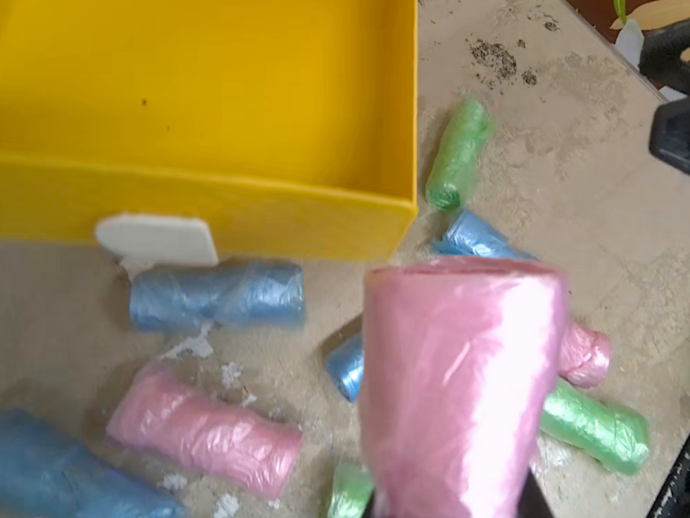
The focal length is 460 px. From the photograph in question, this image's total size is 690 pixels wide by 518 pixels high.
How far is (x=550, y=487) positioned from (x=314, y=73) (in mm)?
314

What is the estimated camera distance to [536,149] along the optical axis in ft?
1.45

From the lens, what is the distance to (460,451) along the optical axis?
0.225 feet

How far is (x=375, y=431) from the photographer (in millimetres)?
78

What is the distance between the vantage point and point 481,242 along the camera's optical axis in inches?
14.13

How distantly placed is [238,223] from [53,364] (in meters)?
0.22

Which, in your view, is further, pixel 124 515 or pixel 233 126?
pixel 124 515

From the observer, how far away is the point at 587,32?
512 millimetres

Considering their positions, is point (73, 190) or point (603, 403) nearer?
point (73, 190)

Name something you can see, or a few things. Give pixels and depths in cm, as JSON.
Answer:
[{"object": "empty drawer", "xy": [104, 199], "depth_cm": 17.9}]

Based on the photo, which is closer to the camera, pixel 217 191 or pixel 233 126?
pixel 217 191

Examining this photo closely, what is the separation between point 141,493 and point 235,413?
0.06m

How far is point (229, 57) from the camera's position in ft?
0.82

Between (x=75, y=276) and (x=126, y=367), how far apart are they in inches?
2.76

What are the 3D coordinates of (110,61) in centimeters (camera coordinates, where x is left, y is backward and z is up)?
(10.7, -24.7, 8.9)

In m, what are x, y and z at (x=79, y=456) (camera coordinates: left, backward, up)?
(0.137, -0.306, -0.098)

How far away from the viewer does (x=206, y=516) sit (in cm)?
32.2

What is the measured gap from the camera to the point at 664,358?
1.219ft
